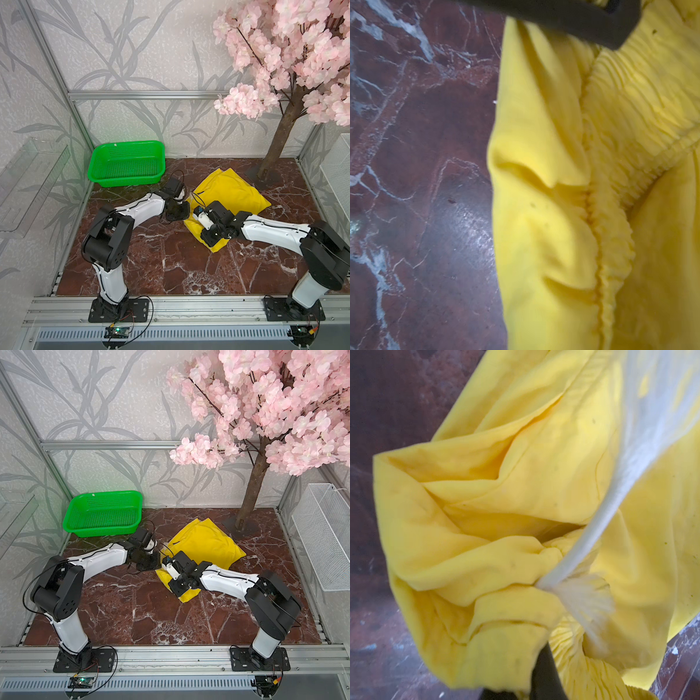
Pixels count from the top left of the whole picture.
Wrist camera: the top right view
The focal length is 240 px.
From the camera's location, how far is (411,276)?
6.82 inches

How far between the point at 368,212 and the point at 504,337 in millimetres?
126

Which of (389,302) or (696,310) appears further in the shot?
(389,302)

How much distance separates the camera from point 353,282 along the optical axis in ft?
0.621

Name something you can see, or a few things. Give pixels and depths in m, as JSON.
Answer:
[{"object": "waistband", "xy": [669, 92], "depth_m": 0.093}]

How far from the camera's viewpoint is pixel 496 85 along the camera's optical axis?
0.160m

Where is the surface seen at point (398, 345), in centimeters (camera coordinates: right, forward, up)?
(-8.4, 17.4, -10.9)

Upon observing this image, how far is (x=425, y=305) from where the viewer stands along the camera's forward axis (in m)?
0.169

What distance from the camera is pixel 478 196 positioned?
16.0cm

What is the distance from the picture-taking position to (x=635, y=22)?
0.084m

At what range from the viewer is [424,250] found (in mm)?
171

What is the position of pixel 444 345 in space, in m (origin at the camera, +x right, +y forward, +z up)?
(-0.052, 0.162, -0.104)

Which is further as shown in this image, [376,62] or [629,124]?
[376,62]

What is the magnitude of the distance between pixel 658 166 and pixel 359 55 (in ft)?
0.718

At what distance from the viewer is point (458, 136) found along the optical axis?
0.548ft

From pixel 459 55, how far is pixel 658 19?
126 mm

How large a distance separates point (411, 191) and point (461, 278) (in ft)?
0.215

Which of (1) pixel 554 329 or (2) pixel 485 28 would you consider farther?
(2) pixel 485 28
